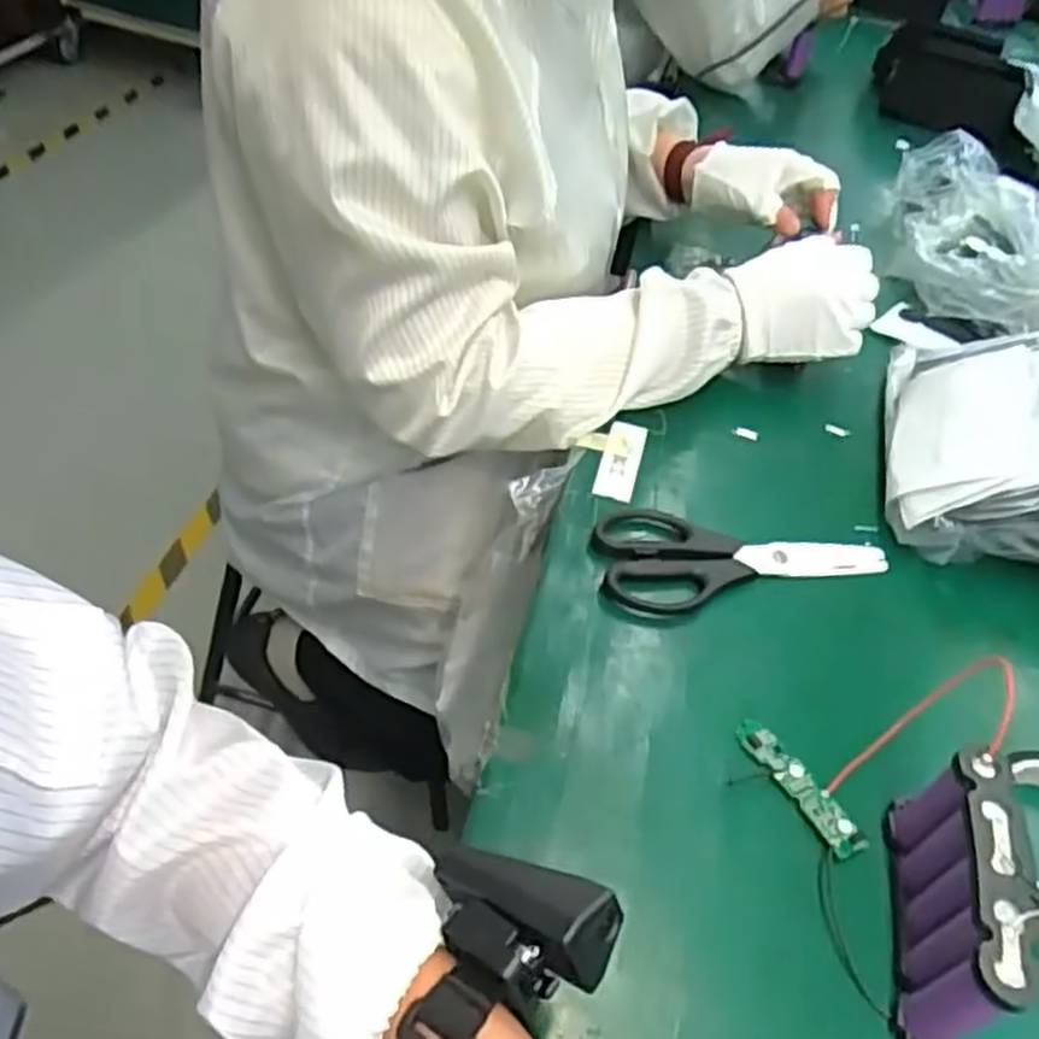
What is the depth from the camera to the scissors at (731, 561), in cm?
54.5
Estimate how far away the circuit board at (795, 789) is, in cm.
44.6
